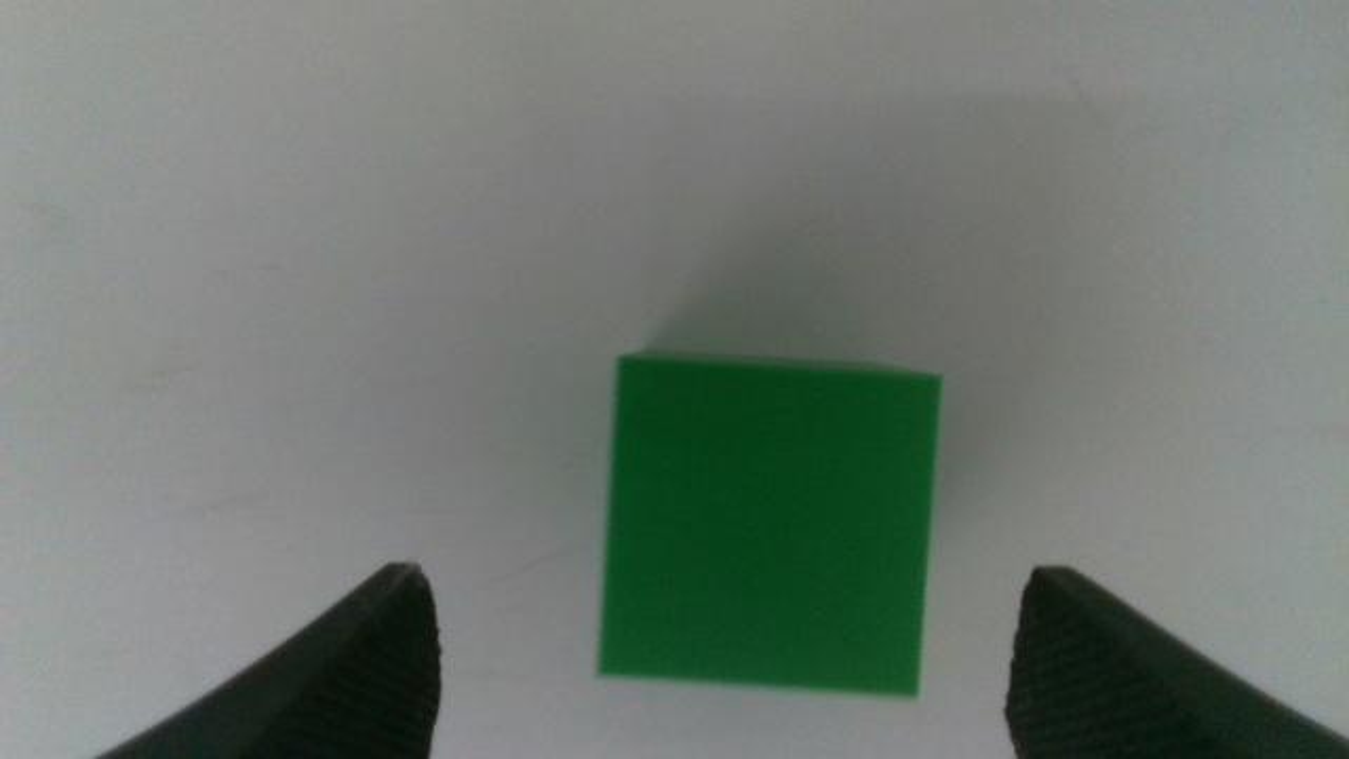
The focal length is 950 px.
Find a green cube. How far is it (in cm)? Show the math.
Location: (766, 570)
Endpoints: (610, 510), (928, 532)
Apparent span = √((928 - 610)² + (532 - 510)²) = 319 px
Actual span ≈ 4.7 cm
Depth = focal length · actual span / apparent span = 950 · 4.7 / 319 = 14.0 cm
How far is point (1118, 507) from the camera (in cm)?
18.7
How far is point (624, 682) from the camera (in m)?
0.19
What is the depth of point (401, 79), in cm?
18.9
